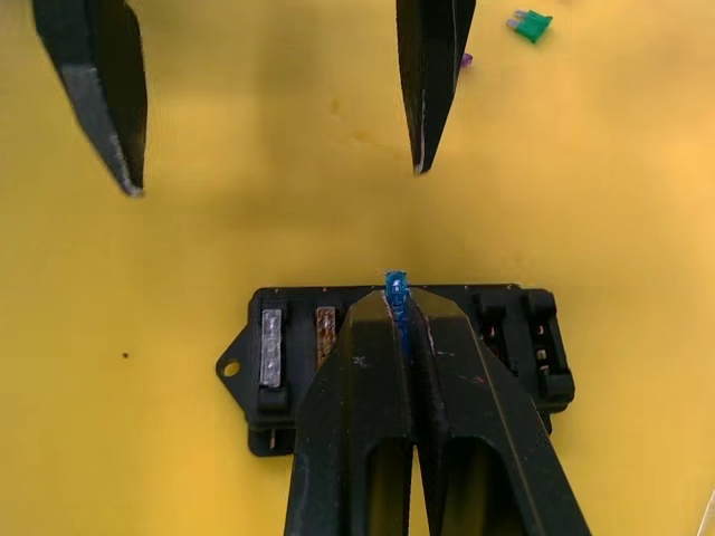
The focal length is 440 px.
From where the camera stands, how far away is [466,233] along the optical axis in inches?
6.47

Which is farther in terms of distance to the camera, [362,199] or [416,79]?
[362,199]

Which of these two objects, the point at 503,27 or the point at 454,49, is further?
the point at 503,27

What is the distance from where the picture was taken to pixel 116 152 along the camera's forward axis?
96 mm

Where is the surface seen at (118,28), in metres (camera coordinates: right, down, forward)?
(-0.054, -0.054, 0.099)

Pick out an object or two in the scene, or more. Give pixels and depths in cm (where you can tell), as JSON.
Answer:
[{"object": "green fuse", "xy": [530, 24], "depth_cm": 21.0}, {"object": "purple fuse", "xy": [467, 59]}]

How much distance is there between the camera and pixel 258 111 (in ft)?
0.57

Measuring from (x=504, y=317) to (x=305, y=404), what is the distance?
8.7 centimetres

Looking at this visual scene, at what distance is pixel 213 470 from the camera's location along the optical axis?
0.397 ft

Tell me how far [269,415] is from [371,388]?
0.201 ft

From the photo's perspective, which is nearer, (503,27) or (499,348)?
(499,348)

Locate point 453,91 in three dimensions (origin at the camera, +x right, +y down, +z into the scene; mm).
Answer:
(22, -41, 104)

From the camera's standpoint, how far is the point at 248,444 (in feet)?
0.39

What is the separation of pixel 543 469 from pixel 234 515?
0.304ft

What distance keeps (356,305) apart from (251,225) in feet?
0.26

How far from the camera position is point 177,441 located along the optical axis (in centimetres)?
12.3

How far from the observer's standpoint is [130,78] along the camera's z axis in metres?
0.10

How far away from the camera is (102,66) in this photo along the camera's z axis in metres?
0.09
